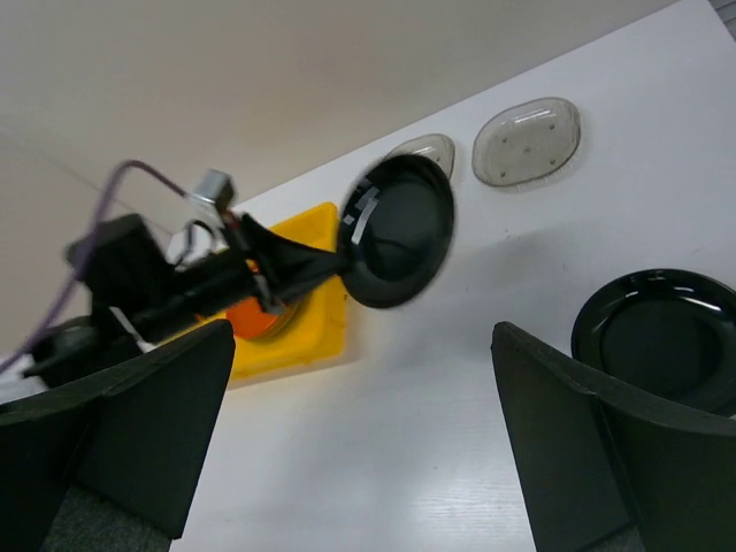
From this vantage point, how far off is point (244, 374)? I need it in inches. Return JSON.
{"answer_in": 26.3}

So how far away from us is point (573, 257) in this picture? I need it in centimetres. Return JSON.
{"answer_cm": 50.3}

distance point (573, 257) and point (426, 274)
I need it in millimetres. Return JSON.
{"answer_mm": 215}

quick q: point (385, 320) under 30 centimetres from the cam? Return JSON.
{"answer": false}

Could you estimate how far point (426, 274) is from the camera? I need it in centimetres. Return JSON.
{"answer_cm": 38.3}

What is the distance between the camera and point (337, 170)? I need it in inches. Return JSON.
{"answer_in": 32.9}

